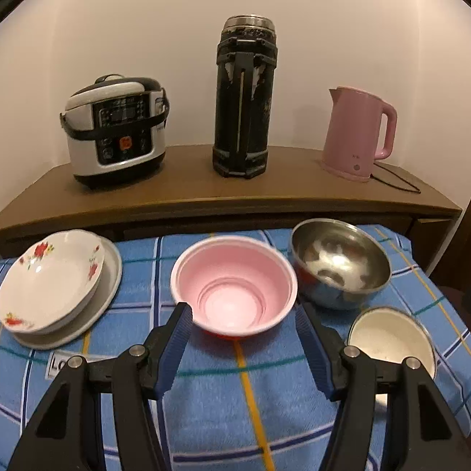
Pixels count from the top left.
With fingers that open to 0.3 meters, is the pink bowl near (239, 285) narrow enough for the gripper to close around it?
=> Yes.
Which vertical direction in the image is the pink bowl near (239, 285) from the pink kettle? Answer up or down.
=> Down.
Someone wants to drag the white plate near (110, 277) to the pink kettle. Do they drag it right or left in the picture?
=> Right.
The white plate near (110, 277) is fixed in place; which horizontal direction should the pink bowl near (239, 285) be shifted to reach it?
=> Left.
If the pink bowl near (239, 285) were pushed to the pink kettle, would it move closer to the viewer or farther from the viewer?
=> Farther.
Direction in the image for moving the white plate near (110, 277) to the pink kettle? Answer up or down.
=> Up.
